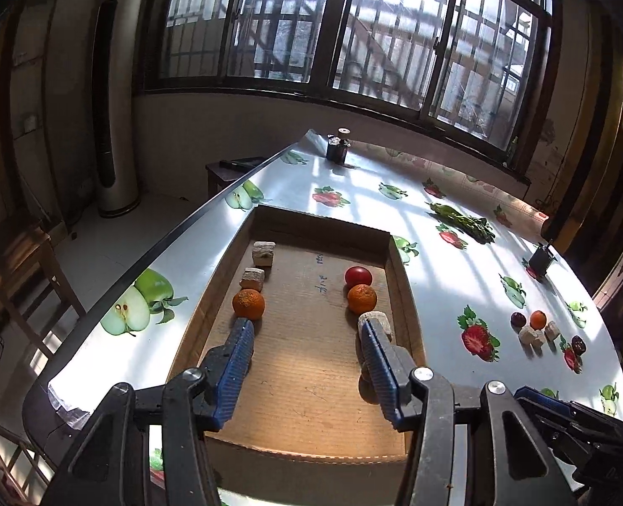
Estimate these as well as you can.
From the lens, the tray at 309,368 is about 218mm away.
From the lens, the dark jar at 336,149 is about 668mm away.
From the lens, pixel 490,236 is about 519mm away.
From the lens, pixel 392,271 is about 331mm away.
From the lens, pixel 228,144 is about 1418mm away.
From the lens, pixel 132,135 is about 1456mm away.
